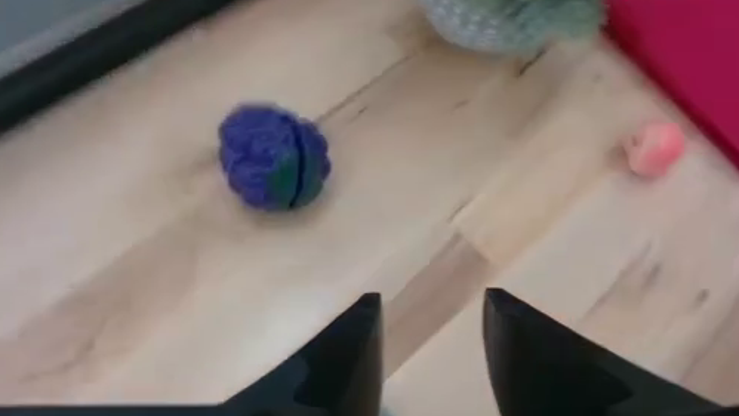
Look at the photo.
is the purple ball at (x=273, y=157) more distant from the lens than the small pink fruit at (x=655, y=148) no
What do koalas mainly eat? Koalas mainly eat eucalyptus leaves.
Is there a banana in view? No, there is no banana in view.
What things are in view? Purple and green round object, small pink object, pale green-grey textured object, red item, dark-edged grey item, wooden surface, gripper fingers
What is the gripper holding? Nothing
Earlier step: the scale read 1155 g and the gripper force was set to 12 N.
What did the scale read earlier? 1155 g
